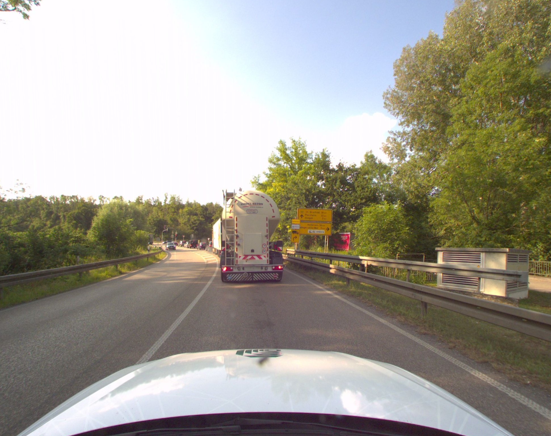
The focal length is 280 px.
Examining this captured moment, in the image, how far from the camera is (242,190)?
1192 cm

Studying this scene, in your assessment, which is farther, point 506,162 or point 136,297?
point 506,162

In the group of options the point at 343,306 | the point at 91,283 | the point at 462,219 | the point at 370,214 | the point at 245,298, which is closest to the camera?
the point at 343,306

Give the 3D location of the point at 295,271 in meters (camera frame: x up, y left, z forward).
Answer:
(-2.88, -1.04, 14.73)

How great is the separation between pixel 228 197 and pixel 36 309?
26.0ft

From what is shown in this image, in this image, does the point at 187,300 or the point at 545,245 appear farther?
the point at 545,245

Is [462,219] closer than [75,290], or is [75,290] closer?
[75,290]

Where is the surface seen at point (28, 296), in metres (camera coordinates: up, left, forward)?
(-2.24, 7.16, 7.27)

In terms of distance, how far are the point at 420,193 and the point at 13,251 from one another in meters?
37.9

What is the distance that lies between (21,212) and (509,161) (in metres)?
31.0

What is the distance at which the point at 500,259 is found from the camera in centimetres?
968

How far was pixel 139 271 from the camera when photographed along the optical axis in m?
15.7

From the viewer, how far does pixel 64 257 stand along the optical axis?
1741 centimetres

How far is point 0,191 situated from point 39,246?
5127 mm

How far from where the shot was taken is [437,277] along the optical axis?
10919mm

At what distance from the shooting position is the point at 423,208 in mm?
33972

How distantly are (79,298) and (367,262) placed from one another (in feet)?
33.2

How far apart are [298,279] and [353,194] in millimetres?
18942

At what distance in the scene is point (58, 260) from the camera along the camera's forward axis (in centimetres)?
1685

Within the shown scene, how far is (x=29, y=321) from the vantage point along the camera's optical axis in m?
5.00

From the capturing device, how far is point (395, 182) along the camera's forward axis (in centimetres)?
4398

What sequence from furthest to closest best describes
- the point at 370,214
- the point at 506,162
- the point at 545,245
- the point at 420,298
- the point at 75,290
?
the point at 545,245 → the point at 370,214 → the point at 506,162 → the point at 75,290 → the point at 420,298

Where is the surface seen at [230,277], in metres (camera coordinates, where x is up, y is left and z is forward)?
(-2.30, 1.80, 10.52)
